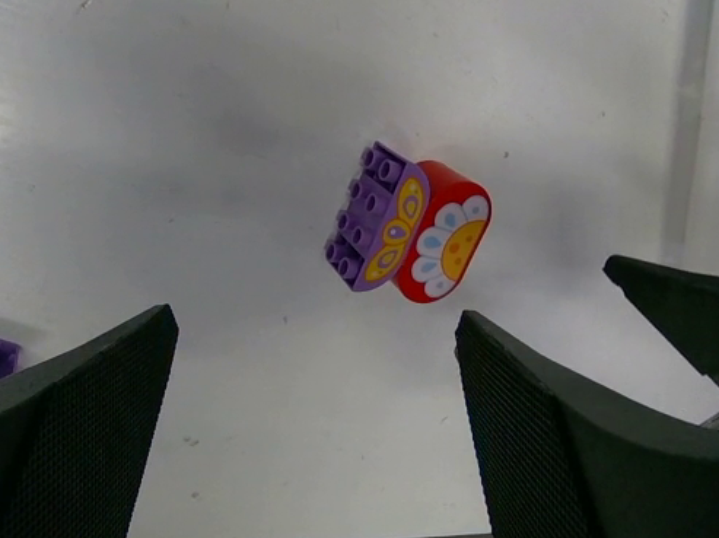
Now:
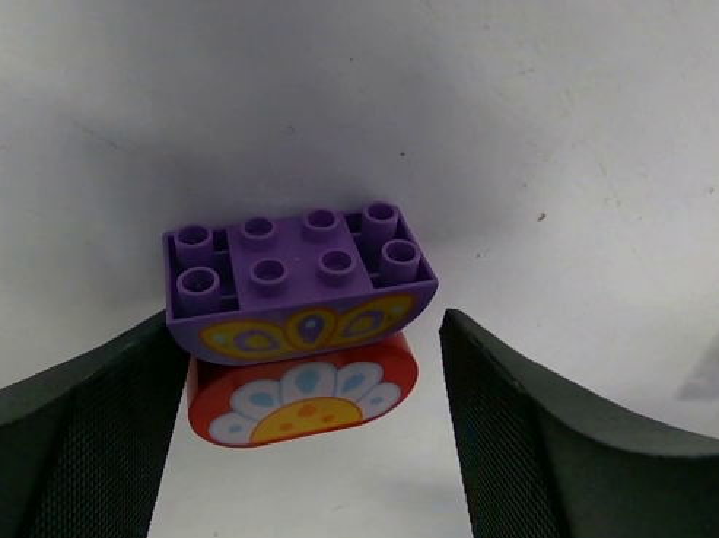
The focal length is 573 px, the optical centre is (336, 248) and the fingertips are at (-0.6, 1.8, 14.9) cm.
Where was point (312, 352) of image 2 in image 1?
[412, 235]
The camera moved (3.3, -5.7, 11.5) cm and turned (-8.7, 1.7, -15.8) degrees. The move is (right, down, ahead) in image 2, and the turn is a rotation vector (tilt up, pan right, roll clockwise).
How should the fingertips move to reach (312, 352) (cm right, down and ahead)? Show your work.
Same point in image 1: (412, 235)
Lens distortion: small
Without the rotation = (412, 235) rotated by (8.7, -1.7, 15.8) degrees = (408, 168)
Disparity in y = 168 - 352 = -184 px
Pixels from centre = 168 - 248 = -80 px
Depth = (focal length * move down - pixels from centre * move ahead) / disparity = (573 * (-5.7) - (-80) * 11.5) / (-184) = (-3266.1 - (-920)) / (-184) = -2346.1 / (-184) = 12.8 cm
Right of the camera = (x - centre x) * depth / focal length = (312 - 336) * 12.8 / 573 = -0.5 cm
Down from the camera = (y - centre y) * depth / focal length = (352 - 248) * 12.8 / 573 = 2.3 cm
From the fingertips = (right, down, depth) - fingertips = (-0.5, 2.3, 12.8) - (-0.6, 1.8, 14.9) = (0.1, 0.5, -2.1) cm
Is that point where the fingertips would close? maybe
